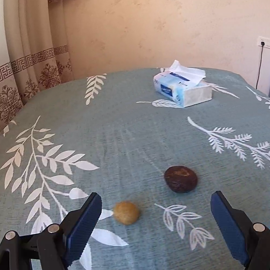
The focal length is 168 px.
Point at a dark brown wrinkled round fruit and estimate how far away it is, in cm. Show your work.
Pixel: (181, 179)
Endpoints: (164, 179), (197, 179)
Apparent size = 197 − 164 = 33 px
Physical size ≈ 4.1 cm
Depth = focal length × physical size ÷ apparent size = 168 × 4.1 ÷ 33 = 20.9 cm
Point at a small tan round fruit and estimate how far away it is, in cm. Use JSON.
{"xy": [127, 212], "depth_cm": 16.3}
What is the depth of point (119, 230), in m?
0.17
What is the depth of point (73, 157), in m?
0.25
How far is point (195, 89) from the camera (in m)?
0.34
